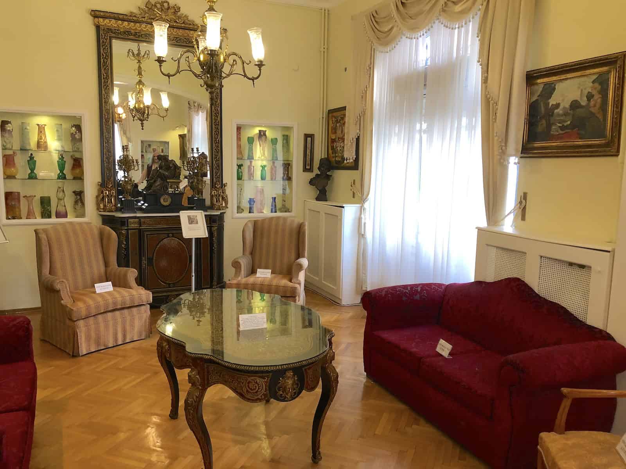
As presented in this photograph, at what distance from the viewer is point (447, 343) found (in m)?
3.22

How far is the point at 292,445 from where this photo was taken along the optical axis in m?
2.92

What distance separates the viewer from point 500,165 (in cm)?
377

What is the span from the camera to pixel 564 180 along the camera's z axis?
3352mm

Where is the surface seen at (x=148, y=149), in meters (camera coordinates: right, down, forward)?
(-1.91, -1.00, 5.74)

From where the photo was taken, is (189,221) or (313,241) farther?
(313,241)

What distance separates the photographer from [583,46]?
10.4 ft

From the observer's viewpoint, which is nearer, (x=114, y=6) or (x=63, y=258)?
(x=63, y=258)

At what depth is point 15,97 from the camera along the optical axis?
5.16 meters

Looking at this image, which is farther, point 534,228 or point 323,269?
point 323,269

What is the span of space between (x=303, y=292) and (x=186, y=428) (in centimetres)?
222

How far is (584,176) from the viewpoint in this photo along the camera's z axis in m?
3.21

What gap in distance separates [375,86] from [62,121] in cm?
348

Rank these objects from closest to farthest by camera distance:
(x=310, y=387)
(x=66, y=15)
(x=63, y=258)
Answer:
(x=310, y=387) < (x=63, y=258) < (x=66, y=15)

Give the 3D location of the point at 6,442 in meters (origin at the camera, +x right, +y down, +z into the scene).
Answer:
(-1.30, 0.88, 2.09)

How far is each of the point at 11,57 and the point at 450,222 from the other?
4732mm

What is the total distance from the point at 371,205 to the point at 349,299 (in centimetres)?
113

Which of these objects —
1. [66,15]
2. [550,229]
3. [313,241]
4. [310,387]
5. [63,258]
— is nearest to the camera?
[310,387]

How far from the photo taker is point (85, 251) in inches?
183

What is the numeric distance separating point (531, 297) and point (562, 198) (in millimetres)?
741

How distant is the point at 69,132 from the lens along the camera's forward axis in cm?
546

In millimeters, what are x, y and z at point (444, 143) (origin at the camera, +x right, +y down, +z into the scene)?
(1199, -834, 4500)

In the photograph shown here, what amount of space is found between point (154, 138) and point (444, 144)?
3.32 m
